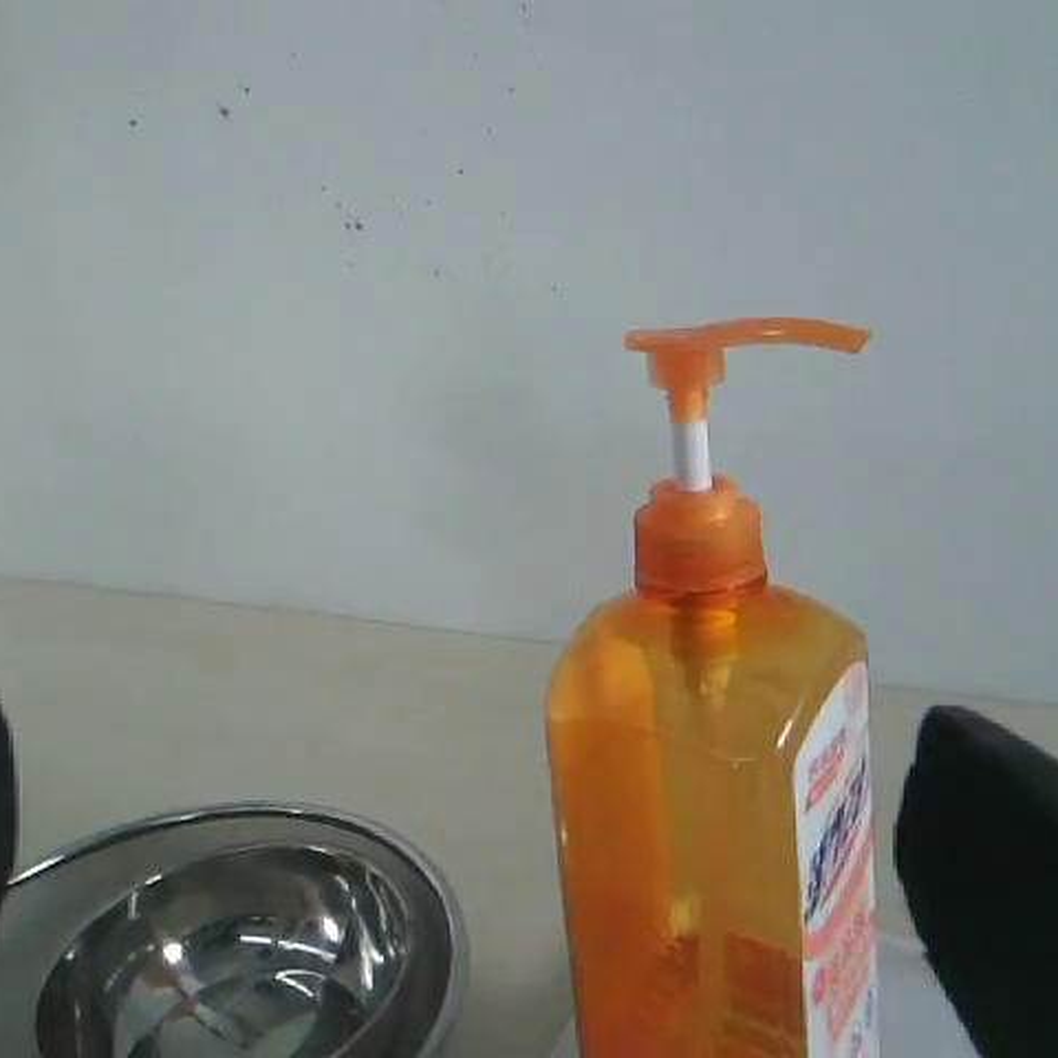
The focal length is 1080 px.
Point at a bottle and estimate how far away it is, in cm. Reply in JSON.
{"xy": [702, 816], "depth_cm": 28.4}
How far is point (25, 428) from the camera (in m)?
0.999
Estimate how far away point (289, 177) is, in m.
0.760
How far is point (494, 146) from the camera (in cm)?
67.8
